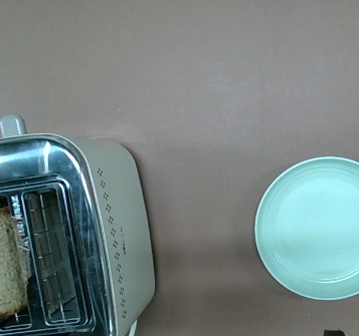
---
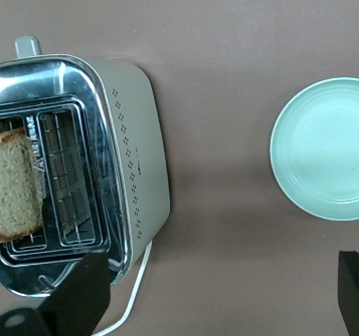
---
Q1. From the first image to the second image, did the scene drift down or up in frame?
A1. up

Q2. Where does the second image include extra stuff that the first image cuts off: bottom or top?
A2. bottom

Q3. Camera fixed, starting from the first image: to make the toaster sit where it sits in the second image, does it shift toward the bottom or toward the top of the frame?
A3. toward the top

